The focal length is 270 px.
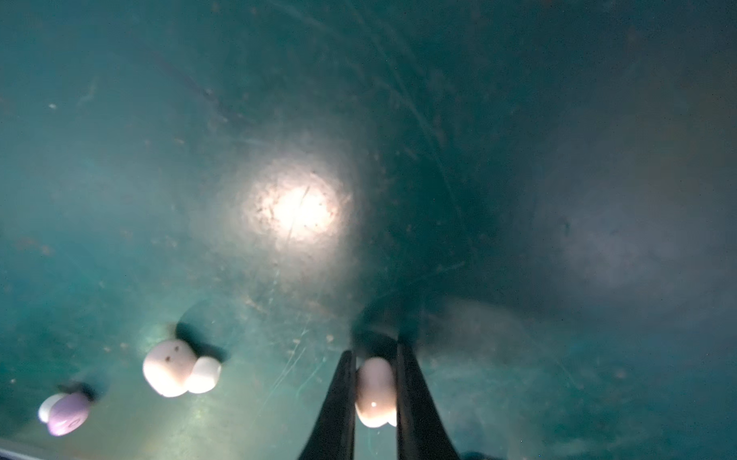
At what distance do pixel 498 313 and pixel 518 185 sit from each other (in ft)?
0.13

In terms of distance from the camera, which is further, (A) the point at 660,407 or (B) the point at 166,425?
(B) the point at 166,425

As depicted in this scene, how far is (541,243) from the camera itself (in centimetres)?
7.2

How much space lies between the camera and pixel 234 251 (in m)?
0.09

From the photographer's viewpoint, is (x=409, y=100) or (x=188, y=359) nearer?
(x=409, y=100)

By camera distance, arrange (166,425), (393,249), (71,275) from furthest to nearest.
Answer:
(166,425) → (71,275) → (393,249)

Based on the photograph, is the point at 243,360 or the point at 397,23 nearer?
the point at 397,23

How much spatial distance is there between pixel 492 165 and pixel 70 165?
0.12 meters

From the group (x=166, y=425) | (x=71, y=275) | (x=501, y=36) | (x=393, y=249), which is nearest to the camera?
(x=501, y=36)

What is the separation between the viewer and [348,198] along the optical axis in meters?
0.07

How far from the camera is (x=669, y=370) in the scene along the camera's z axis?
87mm

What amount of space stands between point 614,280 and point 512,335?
0.103 feet

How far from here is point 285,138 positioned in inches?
2.69

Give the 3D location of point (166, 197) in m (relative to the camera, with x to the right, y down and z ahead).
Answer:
(-0.062, -0.010, 0.083)

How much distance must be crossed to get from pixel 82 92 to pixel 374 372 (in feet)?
0.36

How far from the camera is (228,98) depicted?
0.214ft

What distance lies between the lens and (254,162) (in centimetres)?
7.3

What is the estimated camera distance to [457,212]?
0.07 meters

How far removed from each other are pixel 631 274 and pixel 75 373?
0.24 m

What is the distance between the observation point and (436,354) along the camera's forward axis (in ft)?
0.32

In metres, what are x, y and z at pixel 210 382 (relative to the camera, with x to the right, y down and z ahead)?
(-0.064, 0.057, 0.115)

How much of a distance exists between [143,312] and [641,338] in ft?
0.57

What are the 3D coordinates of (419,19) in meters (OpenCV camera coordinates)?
(0.010, -0.040, 0.052)
